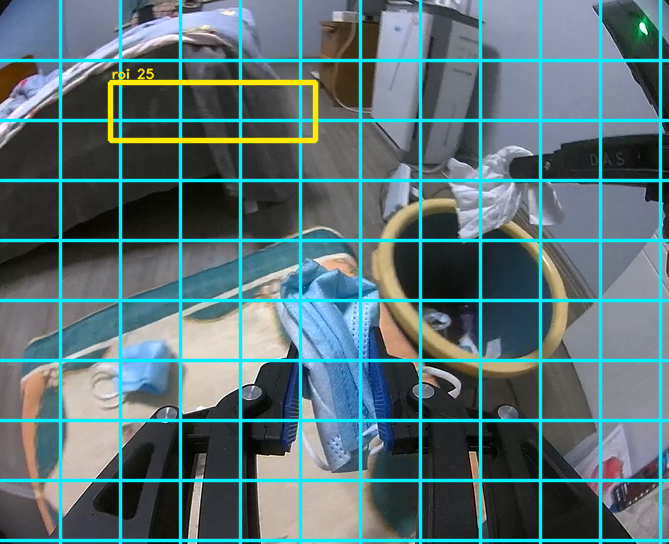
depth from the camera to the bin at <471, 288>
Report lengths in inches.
Around 18.0 inches.
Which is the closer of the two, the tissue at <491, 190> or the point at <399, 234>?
The tissue at <491, 190>.
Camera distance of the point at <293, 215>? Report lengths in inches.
Around 29.1 inches.
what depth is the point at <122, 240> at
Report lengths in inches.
Around 25.9 inches.
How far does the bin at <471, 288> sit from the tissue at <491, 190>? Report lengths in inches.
Around 12.9 inches.
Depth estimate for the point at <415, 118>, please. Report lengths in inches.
Around 32.3 inches.
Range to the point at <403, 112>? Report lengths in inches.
Around 33.7 inches.
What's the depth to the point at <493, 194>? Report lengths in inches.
Around 6.6 inches.
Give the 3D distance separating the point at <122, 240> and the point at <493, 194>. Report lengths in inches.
Around 34.7 inches.
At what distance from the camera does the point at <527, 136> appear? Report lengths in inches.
Around 25.2 inches.
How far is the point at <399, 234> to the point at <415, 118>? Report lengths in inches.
Around 27.4 inches.
